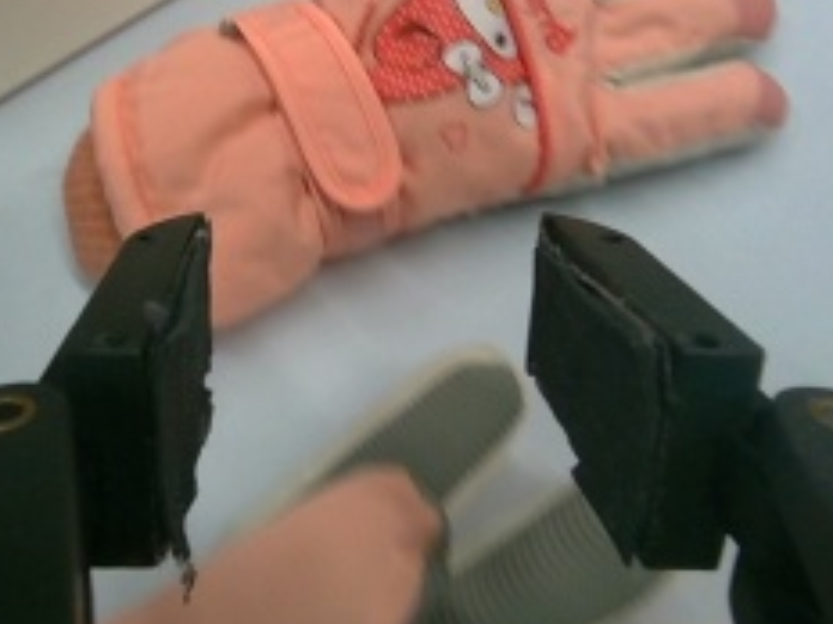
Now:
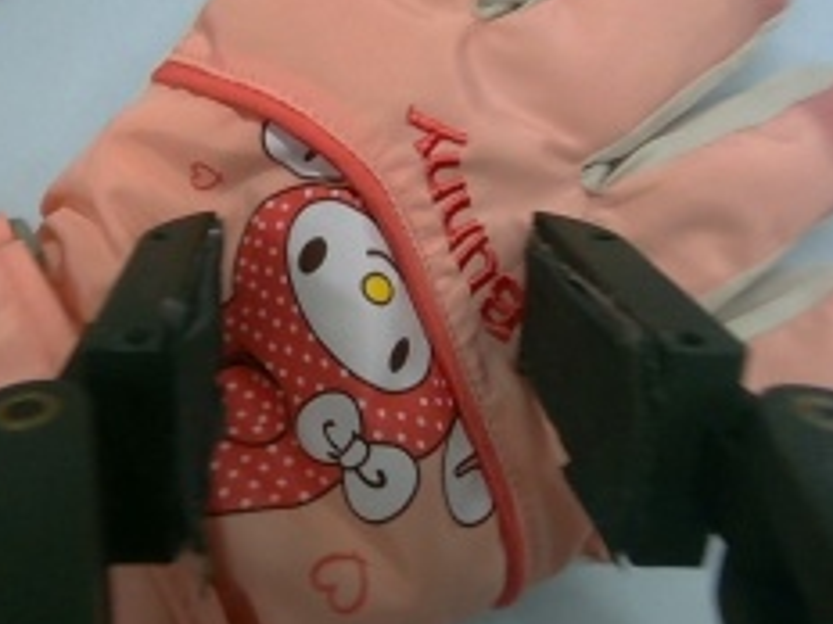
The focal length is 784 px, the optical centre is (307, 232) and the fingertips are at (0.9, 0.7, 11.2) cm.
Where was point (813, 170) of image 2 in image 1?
[721, 10]
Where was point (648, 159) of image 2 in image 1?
out of view
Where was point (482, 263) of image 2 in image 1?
[544, 15]
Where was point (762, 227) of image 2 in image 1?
[687, 27]
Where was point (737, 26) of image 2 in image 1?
out of view
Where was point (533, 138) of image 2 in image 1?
out of view
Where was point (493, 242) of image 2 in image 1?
[550, 7]
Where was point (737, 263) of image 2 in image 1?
[674, 44]
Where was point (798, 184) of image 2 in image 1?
[711, 13]
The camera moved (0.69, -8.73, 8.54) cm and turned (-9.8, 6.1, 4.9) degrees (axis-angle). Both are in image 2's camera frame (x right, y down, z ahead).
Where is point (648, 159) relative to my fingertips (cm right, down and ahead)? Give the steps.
In image 1: out of view, so can't triangulate
Depth by eye ≈ 11.9 cm
Right of the camera = (x - centre x) · depth / focal length = (648 - 307) · 11.9 / 784 = 5.2 cm
Down from the camera = (y - centre y) · depth / focal length = (159 - 232) · 11.9 / 784 = -1.1 cm
Offset = (right, down, depth) - fingertips = (5.2, -1.1, 11.9) - (0.9, 0.7, 11.2) = (4.3, -1.8, 0.7) cm
Between the fingers? maybe
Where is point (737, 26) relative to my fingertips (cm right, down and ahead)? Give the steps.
In image 1: out of view, so can't triangulate
Depth by eye ≈ 13.8 cm
Right of the camera ≈ 7.7 cm
Down from the camera ≈ -3.7 cm
Offset = (right, down, depth) - fingertips = (7.7, -3.7, 13.8) - (0.9, 0.7, 11.2) = (6.8, -4.4, 2.6) cm
Between the fingers? no
